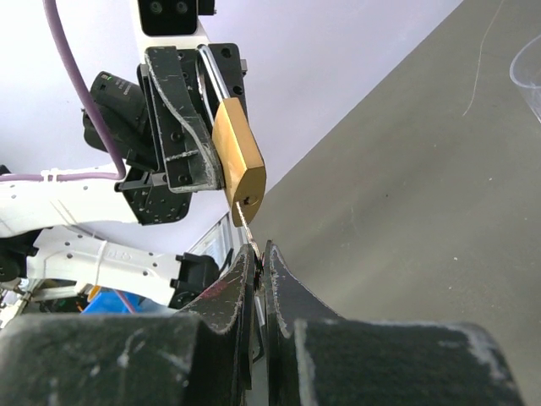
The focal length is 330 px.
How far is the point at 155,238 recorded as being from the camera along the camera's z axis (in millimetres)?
838

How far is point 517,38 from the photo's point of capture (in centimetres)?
47.1

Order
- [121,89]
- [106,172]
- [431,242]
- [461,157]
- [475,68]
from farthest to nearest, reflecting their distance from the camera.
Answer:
1. [475,68]
2. [461,157]
3. [431,242]
4. [106,172]
5. [121,89]

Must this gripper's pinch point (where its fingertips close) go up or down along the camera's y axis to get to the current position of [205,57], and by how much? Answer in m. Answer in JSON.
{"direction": "up", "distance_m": 0.106}

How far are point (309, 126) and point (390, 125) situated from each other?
0.208 m

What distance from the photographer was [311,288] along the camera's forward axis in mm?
505

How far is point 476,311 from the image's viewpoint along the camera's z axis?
1.076 ft

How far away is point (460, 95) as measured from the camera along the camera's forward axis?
1.615 ft

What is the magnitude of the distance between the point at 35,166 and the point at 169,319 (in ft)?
2.613

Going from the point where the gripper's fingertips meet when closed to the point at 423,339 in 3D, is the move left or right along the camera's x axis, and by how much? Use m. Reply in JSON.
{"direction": "right", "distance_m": 0.019}

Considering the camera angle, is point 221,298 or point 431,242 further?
point 431,242

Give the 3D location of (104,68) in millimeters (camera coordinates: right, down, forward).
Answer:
(-300, -247, 593)

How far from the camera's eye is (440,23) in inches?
24.44

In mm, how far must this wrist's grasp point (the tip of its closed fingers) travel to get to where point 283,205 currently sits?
535

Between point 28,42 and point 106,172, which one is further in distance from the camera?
point 28,42

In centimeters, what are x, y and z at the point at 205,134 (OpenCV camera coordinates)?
(-3.7, -4.1, 19.1)

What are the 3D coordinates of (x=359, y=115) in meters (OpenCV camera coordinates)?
(0.177, -0.179, 0.655)

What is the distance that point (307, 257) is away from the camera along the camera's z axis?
1.802 feet

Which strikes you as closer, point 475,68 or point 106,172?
point 106,172

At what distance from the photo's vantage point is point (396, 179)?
0.496 m

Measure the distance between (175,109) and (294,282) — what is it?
0.496 feet

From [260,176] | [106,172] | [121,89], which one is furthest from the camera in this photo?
[106,172]

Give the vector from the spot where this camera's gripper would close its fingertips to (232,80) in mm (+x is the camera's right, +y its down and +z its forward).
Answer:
(-23, -108, 83)

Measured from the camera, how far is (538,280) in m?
0.304

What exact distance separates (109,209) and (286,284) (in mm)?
327

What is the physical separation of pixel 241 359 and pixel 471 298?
36.6 centimetres

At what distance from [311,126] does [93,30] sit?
0.449m
